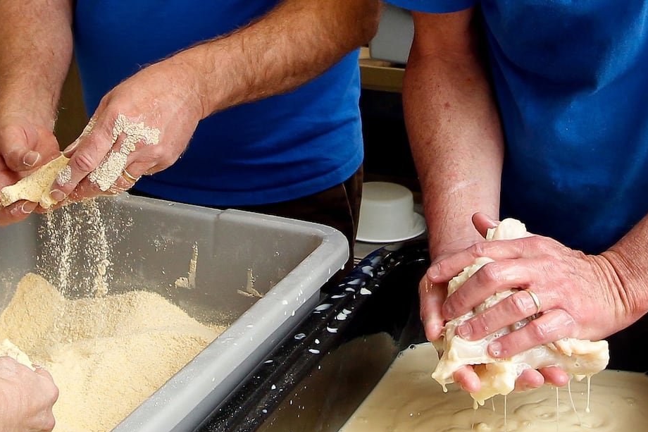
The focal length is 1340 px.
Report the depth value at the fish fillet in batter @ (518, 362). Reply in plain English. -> Its depth is about 1.28 metres.
